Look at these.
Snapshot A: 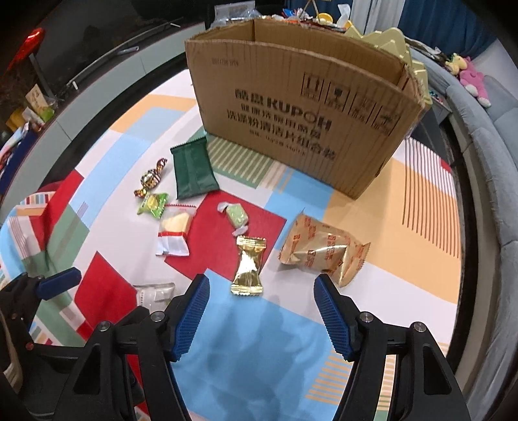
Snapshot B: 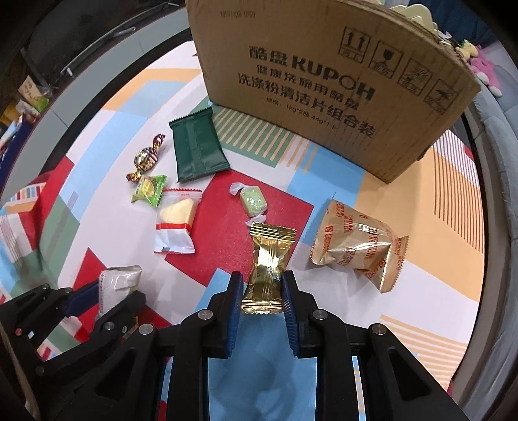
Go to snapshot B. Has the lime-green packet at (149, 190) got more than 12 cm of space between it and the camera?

Yes.

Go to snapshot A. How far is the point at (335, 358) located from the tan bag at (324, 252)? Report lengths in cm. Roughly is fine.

11

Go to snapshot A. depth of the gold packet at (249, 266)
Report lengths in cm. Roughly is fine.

19

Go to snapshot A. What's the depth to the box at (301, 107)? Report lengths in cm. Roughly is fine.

15

